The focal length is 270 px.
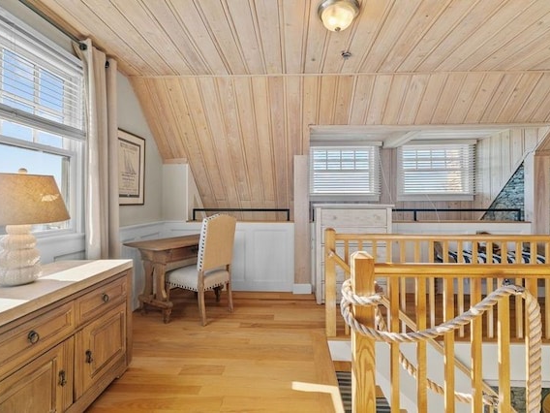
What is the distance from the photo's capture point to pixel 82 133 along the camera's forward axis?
2100 millimetres

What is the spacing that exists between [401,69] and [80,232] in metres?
3.03

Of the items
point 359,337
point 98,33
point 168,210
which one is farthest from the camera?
point 168,210

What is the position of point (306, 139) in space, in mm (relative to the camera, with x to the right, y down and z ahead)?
(362, -767, 3066)

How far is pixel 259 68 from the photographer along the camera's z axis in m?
2.45

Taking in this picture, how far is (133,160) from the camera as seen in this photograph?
2.79 meters

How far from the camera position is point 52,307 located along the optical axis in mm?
1251

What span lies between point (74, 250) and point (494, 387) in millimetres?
3507

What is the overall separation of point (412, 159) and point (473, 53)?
1977 mm

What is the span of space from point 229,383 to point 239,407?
0.68ft

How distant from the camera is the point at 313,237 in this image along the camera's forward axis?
316cm

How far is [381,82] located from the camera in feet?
8.54

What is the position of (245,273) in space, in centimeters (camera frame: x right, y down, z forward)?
(-36, 83, 333)

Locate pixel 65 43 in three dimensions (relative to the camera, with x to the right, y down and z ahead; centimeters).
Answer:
(-150, -117, 198)

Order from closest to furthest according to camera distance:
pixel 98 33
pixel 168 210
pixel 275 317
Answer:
pixel 98 33
pixel 275 317
pixel 168 210

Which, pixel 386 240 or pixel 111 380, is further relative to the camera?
pixel 386 240

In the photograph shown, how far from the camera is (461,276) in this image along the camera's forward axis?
997 millimetres

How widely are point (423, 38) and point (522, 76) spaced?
1360 mm

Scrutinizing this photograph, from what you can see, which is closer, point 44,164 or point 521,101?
point 44,164

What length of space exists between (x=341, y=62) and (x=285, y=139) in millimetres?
1010

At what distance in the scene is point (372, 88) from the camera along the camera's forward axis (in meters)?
2.65

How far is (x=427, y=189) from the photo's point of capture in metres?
3.98
